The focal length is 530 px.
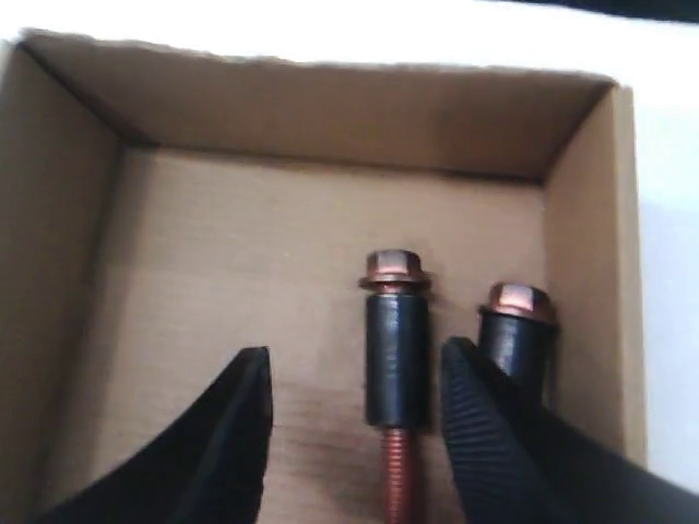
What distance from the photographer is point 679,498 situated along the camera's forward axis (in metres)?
0.062

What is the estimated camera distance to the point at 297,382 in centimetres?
14.7

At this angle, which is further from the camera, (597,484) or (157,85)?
(157,85)

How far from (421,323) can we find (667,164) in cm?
8.6

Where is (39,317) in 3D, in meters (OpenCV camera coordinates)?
(-0.083, 0.021, 0.143)

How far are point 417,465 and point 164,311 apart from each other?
81 mm

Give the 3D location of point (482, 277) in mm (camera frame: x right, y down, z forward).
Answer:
(37, 11, 154)

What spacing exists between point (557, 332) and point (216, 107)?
0.360 ft

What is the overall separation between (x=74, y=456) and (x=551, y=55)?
178 millimetres

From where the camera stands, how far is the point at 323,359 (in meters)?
0.148

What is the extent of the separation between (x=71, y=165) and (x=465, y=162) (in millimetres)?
112

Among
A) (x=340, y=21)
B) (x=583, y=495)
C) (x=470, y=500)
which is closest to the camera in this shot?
(x=583, y=495)

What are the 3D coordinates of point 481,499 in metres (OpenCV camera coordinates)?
(0.021, 0.043, 0.089)

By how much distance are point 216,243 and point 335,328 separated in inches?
1.68

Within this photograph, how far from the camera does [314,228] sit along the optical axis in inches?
6.23

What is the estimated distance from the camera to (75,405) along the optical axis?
14.6cm

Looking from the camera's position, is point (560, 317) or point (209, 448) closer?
point (209, 448)

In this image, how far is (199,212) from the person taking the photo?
0.525 feet

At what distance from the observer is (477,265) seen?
155 millimetres

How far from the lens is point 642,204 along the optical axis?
0.152 m

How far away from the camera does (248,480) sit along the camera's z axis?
0.291 feet

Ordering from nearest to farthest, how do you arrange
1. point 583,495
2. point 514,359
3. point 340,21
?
point 583,495 → point 514,359 → point 340,21

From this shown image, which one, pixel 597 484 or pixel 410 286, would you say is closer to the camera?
pixel 597 484
